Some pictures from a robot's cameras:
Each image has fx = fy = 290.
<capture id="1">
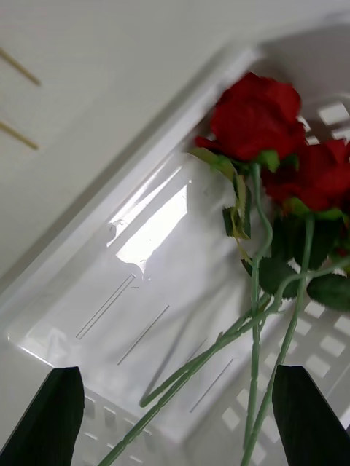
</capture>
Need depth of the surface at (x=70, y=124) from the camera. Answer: 23.5 cm.
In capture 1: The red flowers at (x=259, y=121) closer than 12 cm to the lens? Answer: Nope.
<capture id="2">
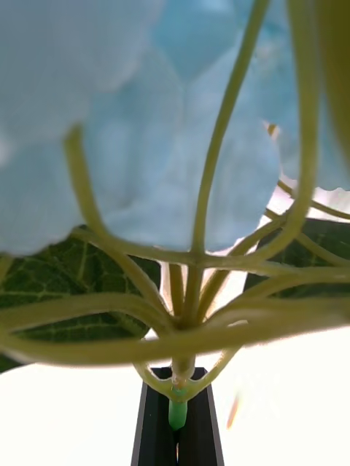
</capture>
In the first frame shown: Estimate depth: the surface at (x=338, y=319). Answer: 29.2 cm.
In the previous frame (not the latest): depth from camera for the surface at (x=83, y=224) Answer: 21.2 cm.
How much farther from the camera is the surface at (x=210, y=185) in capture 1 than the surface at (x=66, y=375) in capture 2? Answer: 9.9 cm.
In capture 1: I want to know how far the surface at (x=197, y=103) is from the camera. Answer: 22.8 cm.
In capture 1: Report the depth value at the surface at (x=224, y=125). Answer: 21.7 cm.
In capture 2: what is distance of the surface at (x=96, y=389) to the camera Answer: 18.0 cm.
